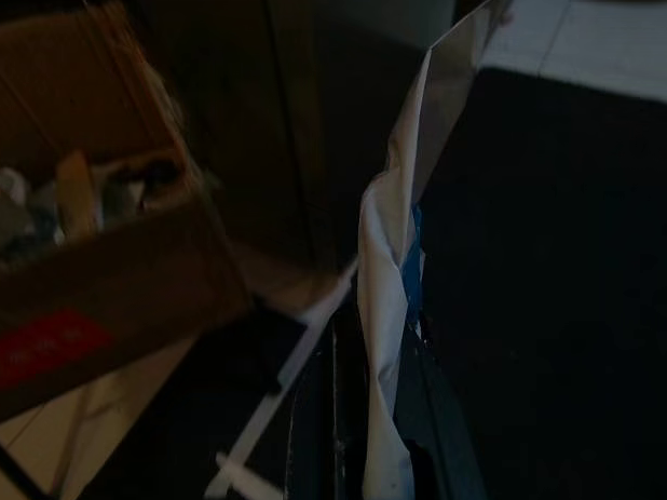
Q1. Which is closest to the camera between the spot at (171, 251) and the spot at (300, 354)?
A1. spot at (171, 251)

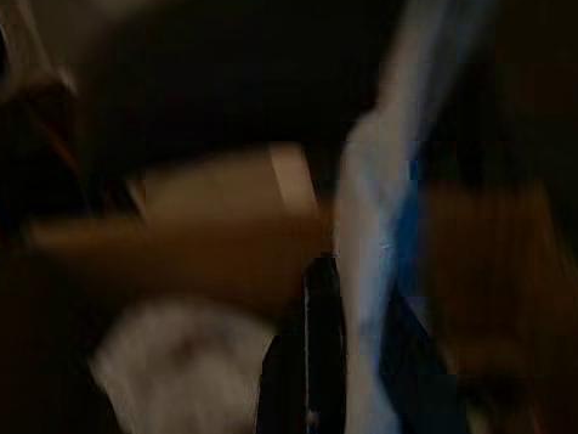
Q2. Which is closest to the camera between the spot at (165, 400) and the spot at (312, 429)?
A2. spot at (312, 429)

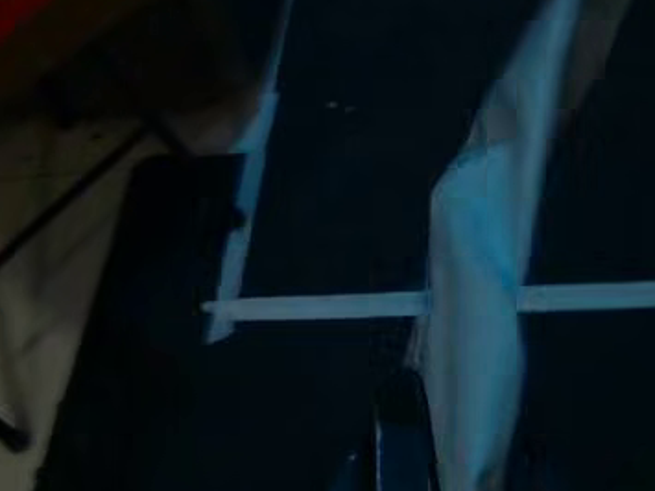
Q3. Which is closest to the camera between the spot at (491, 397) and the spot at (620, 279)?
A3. spot at (491, 397)

